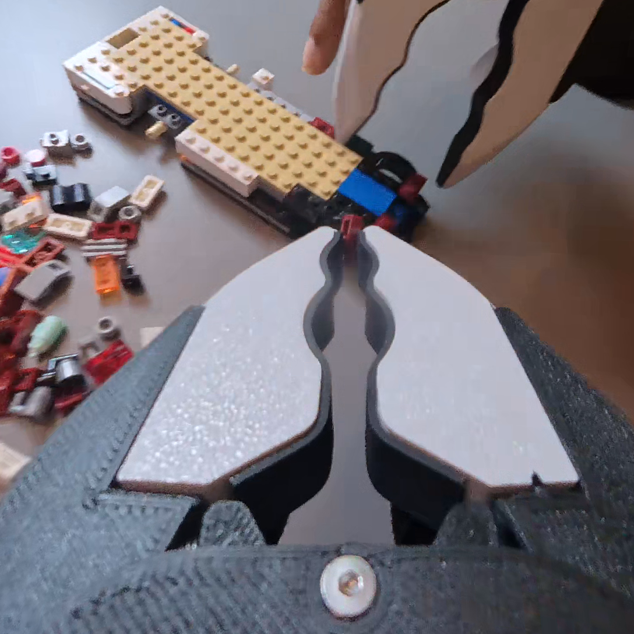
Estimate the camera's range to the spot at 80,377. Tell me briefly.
Close to 18.1 cm.

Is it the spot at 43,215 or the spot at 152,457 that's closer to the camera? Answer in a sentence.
The spot at 152,457 sits closer.

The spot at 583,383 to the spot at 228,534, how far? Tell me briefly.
Around 6.0 cm, point to point.

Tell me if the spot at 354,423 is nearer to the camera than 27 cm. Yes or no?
Yes.

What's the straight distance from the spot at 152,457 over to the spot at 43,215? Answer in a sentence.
It's about 16.8 cm.

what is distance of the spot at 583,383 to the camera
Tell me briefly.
Maybe 7.8 cm.

